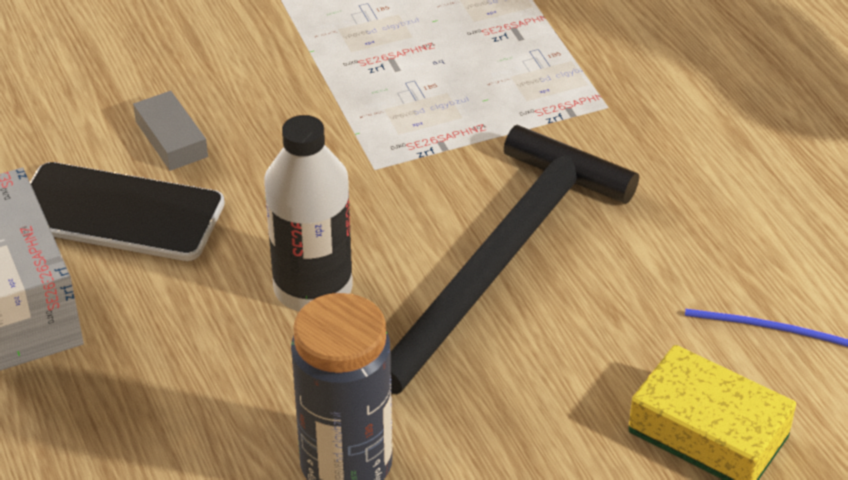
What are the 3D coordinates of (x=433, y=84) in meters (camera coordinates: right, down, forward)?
(0.008, -0.133, 1.590)

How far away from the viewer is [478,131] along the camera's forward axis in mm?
1547

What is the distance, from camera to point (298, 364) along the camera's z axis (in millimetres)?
1200

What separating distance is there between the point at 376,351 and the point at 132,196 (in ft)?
1.209

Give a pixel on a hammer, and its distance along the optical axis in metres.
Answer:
(508, 239), 1.424 metres

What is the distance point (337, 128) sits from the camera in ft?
5.088

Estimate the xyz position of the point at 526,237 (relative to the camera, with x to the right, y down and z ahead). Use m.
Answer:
(0.079, -0.002, 1.438)

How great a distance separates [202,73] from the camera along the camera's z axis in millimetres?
1602

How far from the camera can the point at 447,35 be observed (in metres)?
1.638

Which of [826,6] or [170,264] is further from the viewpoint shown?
[826,6]

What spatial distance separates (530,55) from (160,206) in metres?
0.360

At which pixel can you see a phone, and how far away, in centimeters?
(126, 210), 147.0 centimeters

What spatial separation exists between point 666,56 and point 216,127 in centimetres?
39.4

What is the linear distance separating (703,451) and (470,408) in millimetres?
170

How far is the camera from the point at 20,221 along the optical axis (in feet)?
4.487

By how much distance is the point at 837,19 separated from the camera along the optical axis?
5.423 ft

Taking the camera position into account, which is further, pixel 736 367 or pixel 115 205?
pixel 115 205

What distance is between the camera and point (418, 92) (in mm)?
1583

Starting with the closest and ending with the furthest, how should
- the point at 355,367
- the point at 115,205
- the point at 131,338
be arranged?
the point at 355,367, the point at 131,338, the point at 115,205
